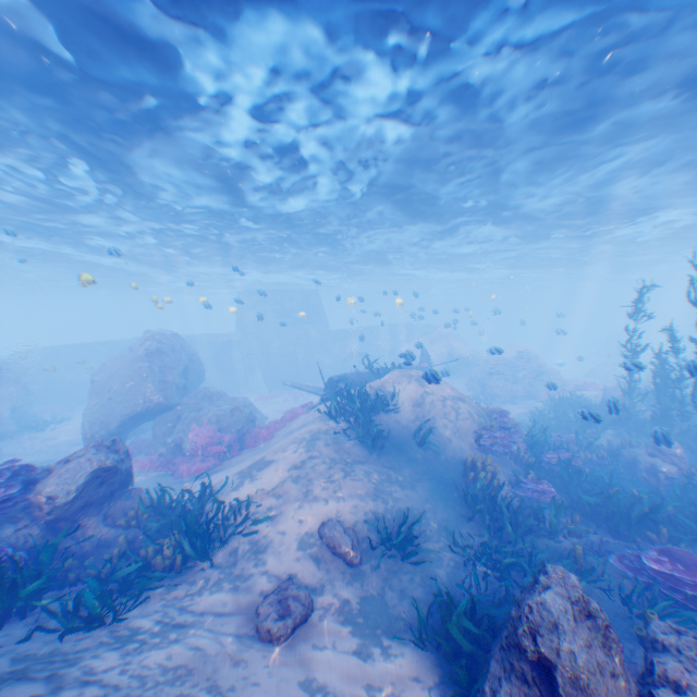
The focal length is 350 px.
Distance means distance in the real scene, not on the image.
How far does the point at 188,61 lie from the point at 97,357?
30.3 m

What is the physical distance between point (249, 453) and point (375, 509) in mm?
6317

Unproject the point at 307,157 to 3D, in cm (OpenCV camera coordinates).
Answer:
(-168, -787, 1434)

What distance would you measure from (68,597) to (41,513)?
1.94 metres

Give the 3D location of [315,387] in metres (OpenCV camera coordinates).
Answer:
(-2.06, 2.40, 21.66)

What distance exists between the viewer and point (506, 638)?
4.41 metres

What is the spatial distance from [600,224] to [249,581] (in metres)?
29.9

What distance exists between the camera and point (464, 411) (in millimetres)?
13359

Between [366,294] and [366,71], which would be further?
[366,294]

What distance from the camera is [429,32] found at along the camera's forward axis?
8555 millimetres

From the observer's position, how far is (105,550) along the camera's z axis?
26.6 feet

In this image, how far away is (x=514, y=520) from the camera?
8867mm

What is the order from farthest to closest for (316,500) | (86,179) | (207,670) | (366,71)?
(86,179), (366,71), (316,500), (207,670)

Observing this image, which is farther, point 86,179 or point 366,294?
point 366,294

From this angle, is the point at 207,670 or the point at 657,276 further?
the point at 657,276

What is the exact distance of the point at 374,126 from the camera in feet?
40.6

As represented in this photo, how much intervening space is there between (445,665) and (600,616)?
8.90ft

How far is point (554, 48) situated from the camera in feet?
30.0

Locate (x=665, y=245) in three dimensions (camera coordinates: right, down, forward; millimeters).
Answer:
(28851, -9353, 31672)

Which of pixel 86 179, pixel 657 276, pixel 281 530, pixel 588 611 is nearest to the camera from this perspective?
pixel 588 611

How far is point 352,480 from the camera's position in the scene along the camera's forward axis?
962 centimetres

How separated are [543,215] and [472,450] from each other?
1789cm

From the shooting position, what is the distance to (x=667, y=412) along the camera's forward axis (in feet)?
46.1
